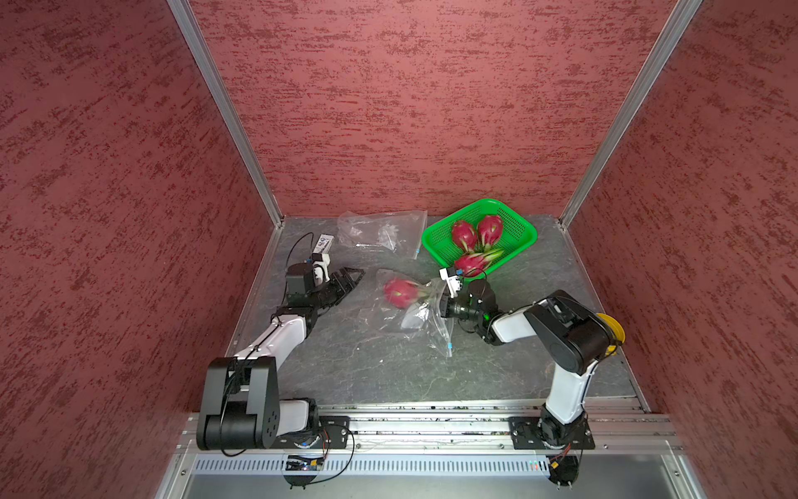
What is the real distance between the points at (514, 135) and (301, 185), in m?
0.779
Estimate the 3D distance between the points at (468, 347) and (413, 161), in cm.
63.7
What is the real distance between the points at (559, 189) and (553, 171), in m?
0.100
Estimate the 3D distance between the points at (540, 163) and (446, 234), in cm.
41.1
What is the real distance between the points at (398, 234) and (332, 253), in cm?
25.9
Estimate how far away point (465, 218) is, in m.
1.158
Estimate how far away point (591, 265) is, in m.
1.110
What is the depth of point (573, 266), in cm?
110.9
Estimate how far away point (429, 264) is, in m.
1.093
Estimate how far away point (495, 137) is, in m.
0.979
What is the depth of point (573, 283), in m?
1.050
